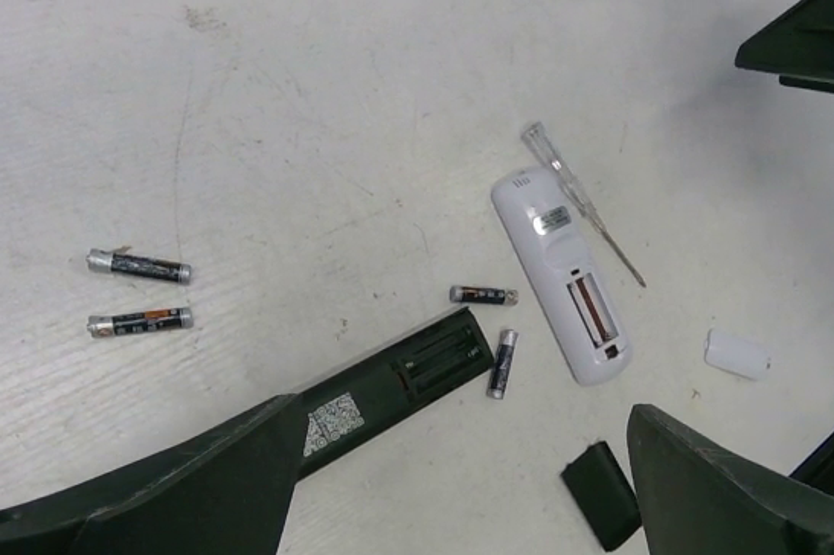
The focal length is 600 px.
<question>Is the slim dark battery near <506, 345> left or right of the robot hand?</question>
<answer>right</answer>
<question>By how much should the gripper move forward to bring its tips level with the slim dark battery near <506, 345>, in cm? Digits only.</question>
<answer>14.9</answer>
